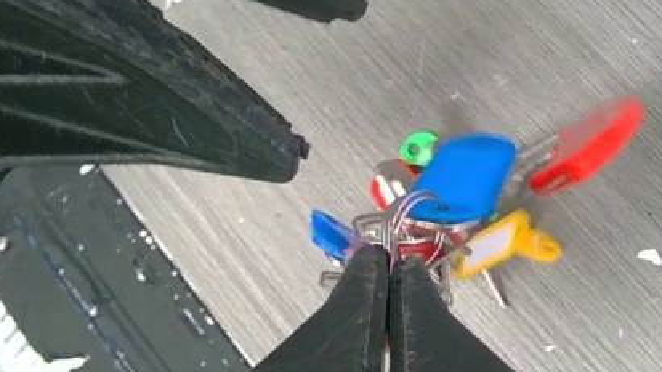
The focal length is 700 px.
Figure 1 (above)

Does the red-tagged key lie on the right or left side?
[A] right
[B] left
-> A
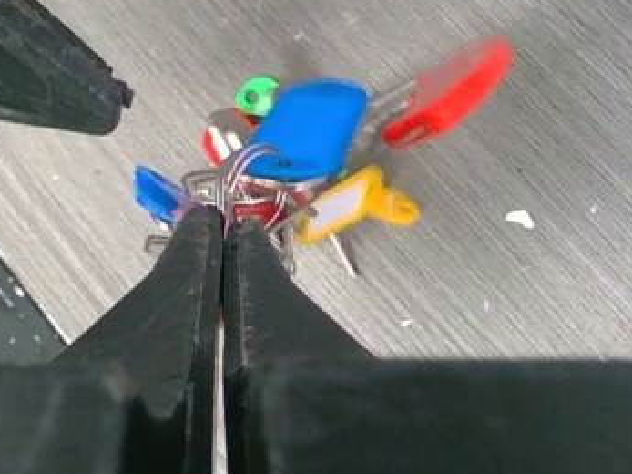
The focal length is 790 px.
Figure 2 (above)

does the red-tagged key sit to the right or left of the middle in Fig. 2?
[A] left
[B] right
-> B
